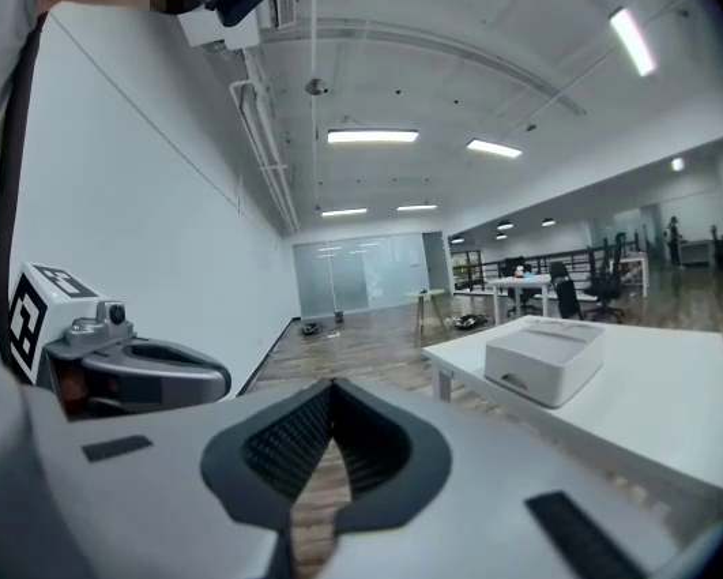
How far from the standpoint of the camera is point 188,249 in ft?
3.862

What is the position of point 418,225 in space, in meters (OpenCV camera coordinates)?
(1.644, -1.788, 5.615)

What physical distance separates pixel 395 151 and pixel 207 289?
13.884 ft

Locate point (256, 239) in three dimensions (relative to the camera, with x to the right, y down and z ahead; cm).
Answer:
(-168.7, -81.1, 298.8)

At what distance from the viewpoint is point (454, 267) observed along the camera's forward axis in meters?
5.716

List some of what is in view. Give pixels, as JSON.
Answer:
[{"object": "box", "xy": [543, 357]}]

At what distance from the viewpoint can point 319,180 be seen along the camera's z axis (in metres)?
4.504

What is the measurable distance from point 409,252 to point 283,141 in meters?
4.187

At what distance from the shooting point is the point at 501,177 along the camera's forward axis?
13.373ft

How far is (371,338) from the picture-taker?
134.18 inches

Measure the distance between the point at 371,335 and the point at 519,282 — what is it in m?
2.357

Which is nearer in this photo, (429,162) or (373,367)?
(373,367)

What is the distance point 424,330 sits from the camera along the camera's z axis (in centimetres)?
344.3

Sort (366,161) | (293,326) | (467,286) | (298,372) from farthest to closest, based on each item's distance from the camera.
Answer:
1. (467,286)
2. (293,326)
3. (366,161)
4. (298,372)

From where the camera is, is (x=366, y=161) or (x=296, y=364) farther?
(x=366, y=161)

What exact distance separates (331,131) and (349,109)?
3.205ft

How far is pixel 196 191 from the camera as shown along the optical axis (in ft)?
4.151

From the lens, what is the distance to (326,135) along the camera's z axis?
116.86 inches
